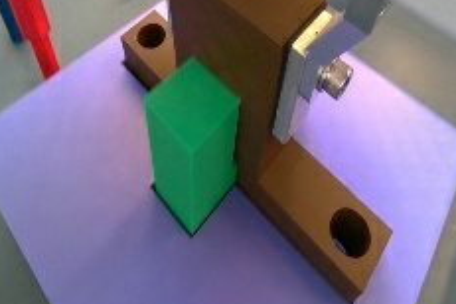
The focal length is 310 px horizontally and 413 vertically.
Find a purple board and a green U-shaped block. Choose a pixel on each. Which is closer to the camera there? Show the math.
Purple board: at (68, 168), depth ≈ 17.7 cm
Green U-shaped block: at (192, 117), depth ≈ 12.8 cm
Comparison: 12.8 < 17.7
Answer: green U-shaped block
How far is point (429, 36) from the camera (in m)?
0.344
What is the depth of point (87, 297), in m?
0.145
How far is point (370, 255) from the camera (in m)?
0.151
